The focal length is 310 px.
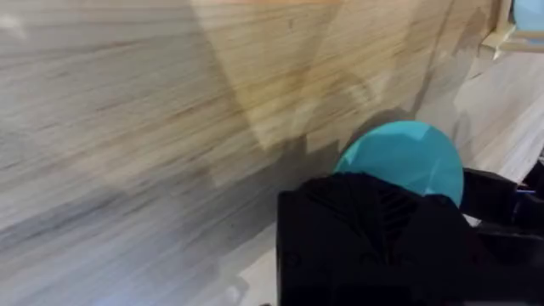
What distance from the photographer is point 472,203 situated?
0.878 feet

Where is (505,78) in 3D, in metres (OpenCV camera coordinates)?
(0.302, -0.099, 0.397)

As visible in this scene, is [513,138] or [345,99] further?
[513,138]

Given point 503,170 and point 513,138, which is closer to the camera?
point 513,138

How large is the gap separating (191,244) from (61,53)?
95 mm

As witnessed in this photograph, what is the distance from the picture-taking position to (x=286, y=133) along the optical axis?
16.4cm

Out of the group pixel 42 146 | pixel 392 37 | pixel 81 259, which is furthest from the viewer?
pixel 392 37

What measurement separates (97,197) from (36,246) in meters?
0.023

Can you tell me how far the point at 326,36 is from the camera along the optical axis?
15.8cm

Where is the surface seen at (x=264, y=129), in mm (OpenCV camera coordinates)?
(-2, -13, 153)

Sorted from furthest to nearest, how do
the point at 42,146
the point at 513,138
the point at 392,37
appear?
the point at 513,138, the point at 392,37, the point at 42,146

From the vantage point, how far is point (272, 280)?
0.205m

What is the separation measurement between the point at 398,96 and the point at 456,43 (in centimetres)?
9.0

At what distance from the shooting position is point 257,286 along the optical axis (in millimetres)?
196

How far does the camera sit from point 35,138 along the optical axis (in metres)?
0.092

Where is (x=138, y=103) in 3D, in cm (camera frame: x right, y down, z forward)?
(-4.6, -1.8, 10.8)

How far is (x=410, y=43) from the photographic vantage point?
0.706 feet

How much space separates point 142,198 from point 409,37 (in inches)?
7.71

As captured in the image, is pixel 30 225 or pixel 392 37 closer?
pixel 30 225

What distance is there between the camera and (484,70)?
0.334 meters

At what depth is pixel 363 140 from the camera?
8.20 inches

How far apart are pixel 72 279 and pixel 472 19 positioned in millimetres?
334

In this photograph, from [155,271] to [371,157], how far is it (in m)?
0.150
